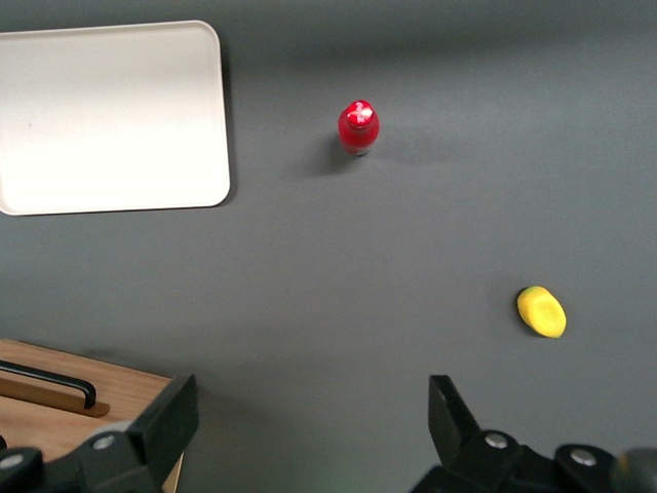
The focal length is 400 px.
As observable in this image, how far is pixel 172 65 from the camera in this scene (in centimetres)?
58.5

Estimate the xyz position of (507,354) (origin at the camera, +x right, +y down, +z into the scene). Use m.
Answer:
(0.279, 0.172, 0.629)

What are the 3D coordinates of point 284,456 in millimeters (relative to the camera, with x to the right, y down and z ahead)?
(-81, 351, 660)

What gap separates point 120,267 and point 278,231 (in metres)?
0.261

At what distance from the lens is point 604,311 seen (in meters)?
0.618

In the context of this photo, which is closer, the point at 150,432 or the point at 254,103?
the point at 150,432

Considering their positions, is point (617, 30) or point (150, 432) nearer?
point (150, 432)

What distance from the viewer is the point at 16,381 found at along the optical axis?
0.535 meters

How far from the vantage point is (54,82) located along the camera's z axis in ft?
1.938

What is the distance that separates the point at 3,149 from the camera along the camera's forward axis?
60.5 cm

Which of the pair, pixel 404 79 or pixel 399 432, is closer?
pixel 404 79

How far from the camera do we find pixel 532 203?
599 millimetres

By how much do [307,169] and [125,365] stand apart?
437 mm

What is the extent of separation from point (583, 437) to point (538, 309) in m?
0.254

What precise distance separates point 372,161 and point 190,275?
33.5 centimetres

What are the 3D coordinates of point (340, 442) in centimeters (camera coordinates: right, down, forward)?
(1.2, 32.4, 65.4)

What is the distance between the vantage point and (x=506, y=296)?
617mm

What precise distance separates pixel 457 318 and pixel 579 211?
0.248 meters

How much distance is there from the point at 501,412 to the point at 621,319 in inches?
9.42

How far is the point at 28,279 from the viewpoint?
24.86 inches

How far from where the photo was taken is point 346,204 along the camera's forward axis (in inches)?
23.86
